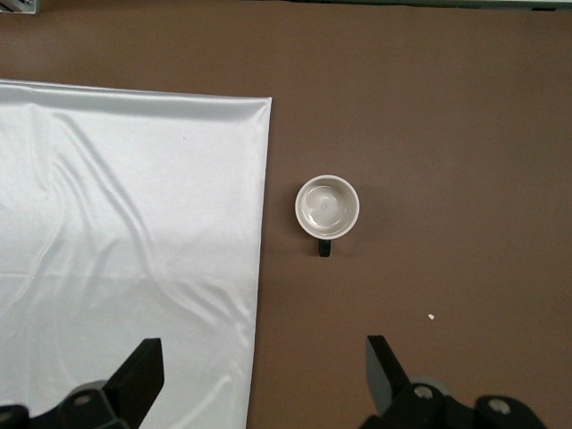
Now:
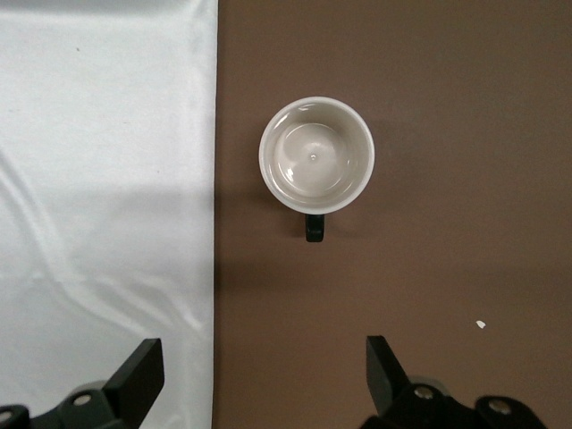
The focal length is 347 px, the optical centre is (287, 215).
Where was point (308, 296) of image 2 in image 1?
[319, 294]
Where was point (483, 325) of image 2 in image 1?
[432, 317]
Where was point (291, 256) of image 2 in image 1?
[309, 268]
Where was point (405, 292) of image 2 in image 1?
[381, 293]
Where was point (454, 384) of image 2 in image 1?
[415, 358]
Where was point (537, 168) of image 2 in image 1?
[461, 216]
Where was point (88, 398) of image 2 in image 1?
on the gripper
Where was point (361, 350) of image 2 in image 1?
[353, 333]
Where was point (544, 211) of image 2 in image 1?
[467, 243]
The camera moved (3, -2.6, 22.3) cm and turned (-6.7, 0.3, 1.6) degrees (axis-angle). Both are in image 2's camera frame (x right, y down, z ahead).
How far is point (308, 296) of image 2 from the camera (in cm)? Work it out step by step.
Same point in image 1: (319, 294)
Lens distortion: small
Without the rotation = (319, 294) rotated by (6.7, -0.3, -1.6) degrees = (318, 251)
Shift in y = 251 - 296 = -45 px
Pixels from centre = 251 - 215 = 36 px
Depth = (focal length * move down - pixels from centre * move ahead) / shift = (347 * (-2.6) - 36 * 22.3) / (-45) = (-902.2 - 802.8) / (-45) = -1705 / (-45) = 37.9 cm
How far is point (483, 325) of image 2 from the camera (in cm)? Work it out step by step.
Same point in image 1: (432, 317)
Lens distortion: small
Without the rotation = (432, 317) rotated by (6.7, -0.3, -1.6) degrees = (428, 270)
Shift in x = 428 - 483 = -55 px
Pixels from centre = 428 - 287 = 141 px
Depth = (focal length * move right - pixels from centre * move ahead) / shift = (347 * 3 - 141 * 22.3) / (-55) = (1041 - 3144.3) / (-55) = -2103.3 / (-55) = 38.2 cm
